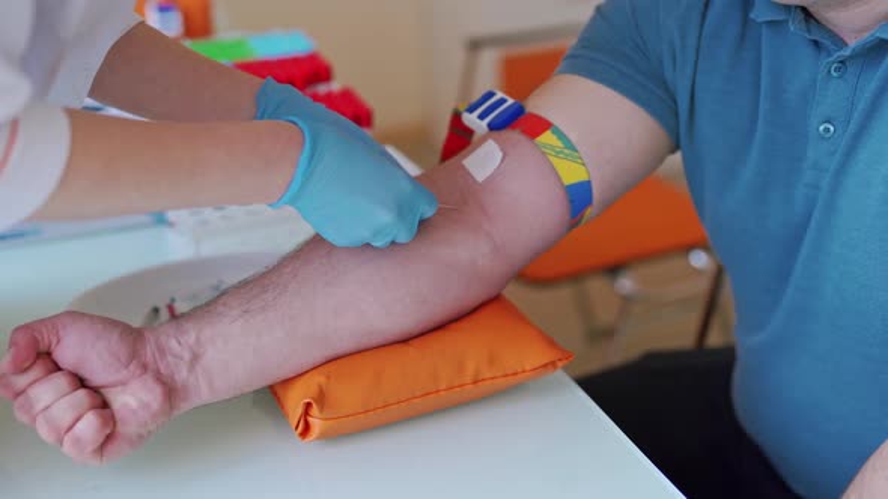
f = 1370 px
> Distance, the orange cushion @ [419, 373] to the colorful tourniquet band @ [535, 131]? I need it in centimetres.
26.6
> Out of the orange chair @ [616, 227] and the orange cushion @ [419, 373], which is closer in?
orange cushion
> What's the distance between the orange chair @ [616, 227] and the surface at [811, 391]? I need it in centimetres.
72.0
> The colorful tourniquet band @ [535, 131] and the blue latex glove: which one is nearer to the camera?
blue latex glove
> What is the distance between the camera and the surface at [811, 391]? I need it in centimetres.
108.7
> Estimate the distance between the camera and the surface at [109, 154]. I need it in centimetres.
84.1
